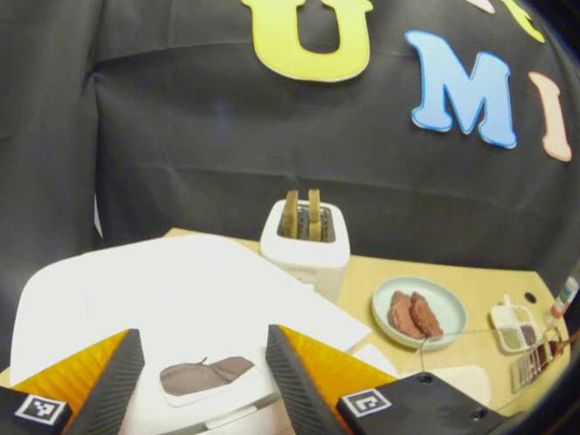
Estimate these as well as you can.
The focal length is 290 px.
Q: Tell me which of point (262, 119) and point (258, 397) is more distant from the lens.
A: point (262, 119)
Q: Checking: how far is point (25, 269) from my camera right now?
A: approximately 531 mm
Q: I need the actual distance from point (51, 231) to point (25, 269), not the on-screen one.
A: approximately 167 mm
